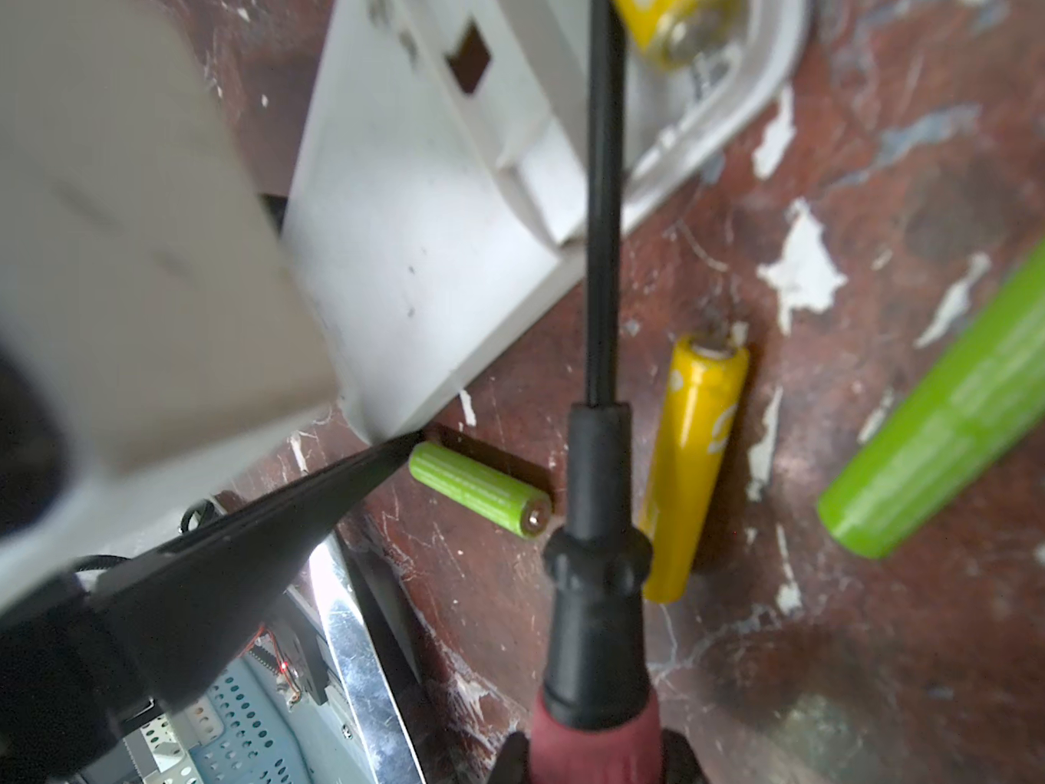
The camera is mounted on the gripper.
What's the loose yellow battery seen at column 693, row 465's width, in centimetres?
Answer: 1.0 cm.
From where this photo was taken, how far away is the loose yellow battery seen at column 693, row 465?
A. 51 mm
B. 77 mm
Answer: B
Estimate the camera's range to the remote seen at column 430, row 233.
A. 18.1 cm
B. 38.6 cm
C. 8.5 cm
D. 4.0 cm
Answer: C
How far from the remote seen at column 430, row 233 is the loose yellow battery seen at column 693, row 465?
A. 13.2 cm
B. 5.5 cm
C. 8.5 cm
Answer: B
